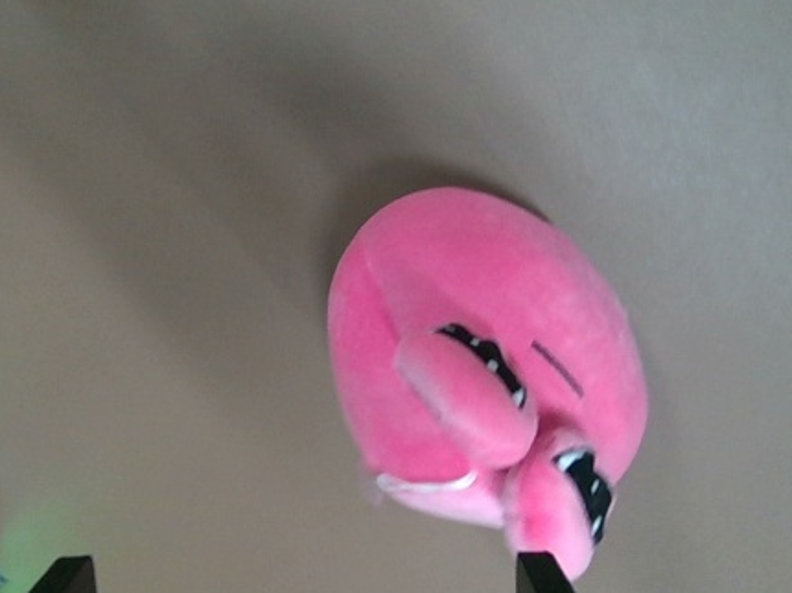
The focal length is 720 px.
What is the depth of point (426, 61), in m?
0.407
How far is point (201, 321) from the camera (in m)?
0.491
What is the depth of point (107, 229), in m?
0.490
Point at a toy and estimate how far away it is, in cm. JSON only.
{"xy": [490, 378], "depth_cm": 26.2}
